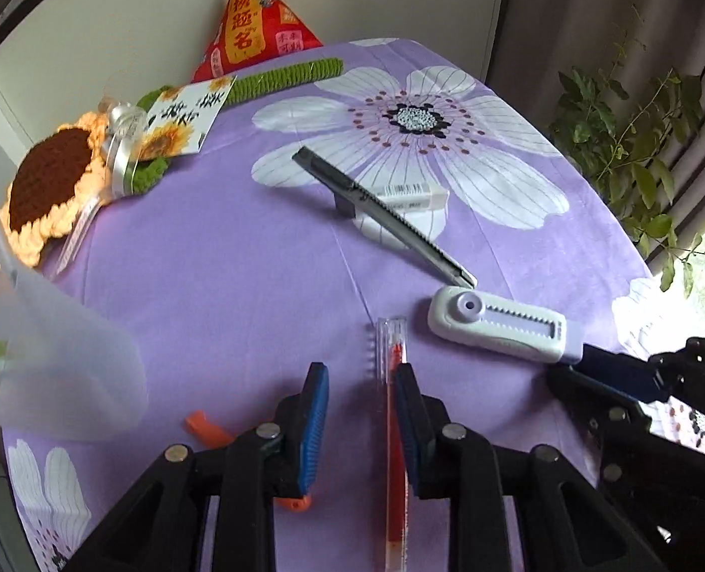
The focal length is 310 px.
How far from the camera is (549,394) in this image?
12.4 centimetres

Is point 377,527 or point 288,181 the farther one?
point 288,181

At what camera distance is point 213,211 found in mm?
190

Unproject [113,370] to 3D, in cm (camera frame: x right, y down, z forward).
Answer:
(-11.9, 4.0, 11.4)

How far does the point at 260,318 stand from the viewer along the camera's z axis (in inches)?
6.04

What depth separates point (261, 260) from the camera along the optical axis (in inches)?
6.65

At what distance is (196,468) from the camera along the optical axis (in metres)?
0.065

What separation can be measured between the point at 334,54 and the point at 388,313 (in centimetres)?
32.5

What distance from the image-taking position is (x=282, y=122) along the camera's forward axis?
0.229 m

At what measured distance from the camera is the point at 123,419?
0.387 feet

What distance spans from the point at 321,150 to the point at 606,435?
9.28 inches

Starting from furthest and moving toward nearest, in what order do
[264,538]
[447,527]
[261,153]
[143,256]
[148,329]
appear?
1. [261,153]
2. [143,256]
3. [148,329]
4. [447,527]
5. [264,538]

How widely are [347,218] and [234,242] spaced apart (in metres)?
0.070

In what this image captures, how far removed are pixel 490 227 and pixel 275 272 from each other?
12.9 centimetres

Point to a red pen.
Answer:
(395, 450)

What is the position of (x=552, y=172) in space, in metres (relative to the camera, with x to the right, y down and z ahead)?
(0.154, -0.090, 0.191)

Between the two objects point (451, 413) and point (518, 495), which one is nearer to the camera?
point (518, 495)

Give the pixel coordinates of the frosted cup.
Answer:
(56, 369)

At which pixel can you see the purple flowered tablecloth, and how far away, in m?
(242, 249), 0.173 m

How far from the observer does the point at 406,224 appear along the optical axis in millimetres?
158
